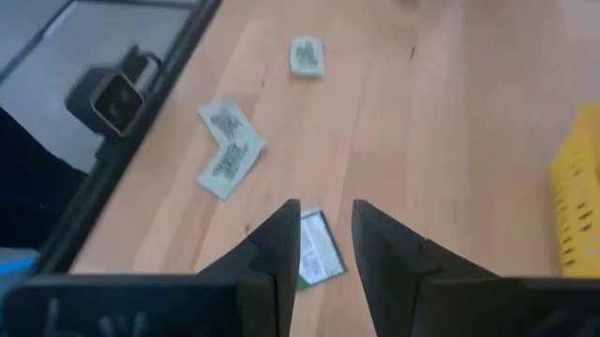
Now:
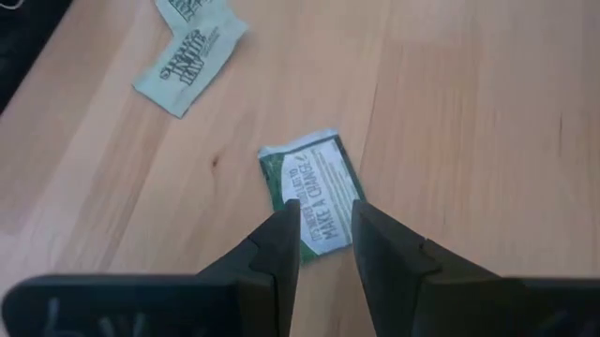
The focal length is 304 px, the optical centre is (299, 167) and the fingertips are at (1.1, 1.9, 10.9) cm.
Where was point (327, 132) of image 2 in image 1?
[316, 208]
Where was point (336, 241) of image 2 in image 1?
[321, 276]
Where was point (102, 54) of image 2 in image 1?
[174, 159]
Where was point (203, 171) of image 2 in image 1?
[240, 234]
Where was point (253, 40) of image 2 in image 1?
[270, 151]
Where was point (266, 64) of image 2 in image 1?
[278, 166]
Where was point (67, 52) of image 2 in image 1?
[151, 159]
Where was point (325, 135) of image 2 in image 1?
[314, 210]
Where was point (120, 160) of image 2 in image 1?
[188, 229]
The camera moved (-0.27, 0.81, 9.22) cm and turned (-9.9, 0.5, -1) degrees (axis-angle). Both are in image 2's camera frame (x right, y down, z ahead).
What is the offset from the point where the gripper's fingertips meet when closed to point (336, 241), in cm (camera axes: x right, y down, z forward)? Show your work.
In image 1: (321, 276)
Lens distortion: small
Without the rotation = (321, 276) rotated by (9.9, -0.5, 1) degrees = (316, 220)
Shift in y = 220 − 241 = -21 px
Pixels from centre = 220 − 167 = 53 px
Depth = (focal length × move down − pixels from centre × move ahead) ÷ shift = (304 × 0.81 − 53 × 9.22) ÷ (-21) = (246.24 − 488.66) ÷ (-21) = -242.42 ÷ (-21) = 11.5 cm
Right of the camera = (x − centre x) × depth ÷ focal length = (336 − 299) × 11.5 ÷ 304 = 1.4 cm
Down from the camera = (y − centre y) × depth ÷ focal length = (241 − 167) × 11.5 ÷ 304 = 2.8 cm
Offset = (right, down, depth) − fingertips = (1.4, 2.8, 11.5) − (1.1, 1.9, 10.9) = (0.3, 0.9, 0.6) cm
Between the fingers? maybe
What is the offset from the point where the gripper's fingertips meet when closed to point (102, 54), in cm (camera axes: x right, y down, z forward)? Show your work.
In image 1: (174, 159)
Lens distortion: small
Without the rotation = (174, 159) rotated by (9.9, -0.5, 1) degrees = (169, 103)
Shift in x = 169 − 102 = 67 px
Pixels from centre = 169 − 299 = -130 px
Depth = (focal length × move right − pixels from centre × move ahead) ÷ shift = (304 × (-0.27) − (-130) × 9.22) ÷ 67 = (-82.08 − (-1198.6)) ÷ 67 = 1116.52 ÷ 67 = 16.7 cm
Right of the camera ≈ -11.0 cm
Down from the camera ≈ -6.3 cm
Offset = (right, down, depth) − fingertips = (-11.0, -6.3, 16.7) − (1.1, 1.9, 10.9) = (-12.1, -8.2, 5.8) cm
Between the fingers? no
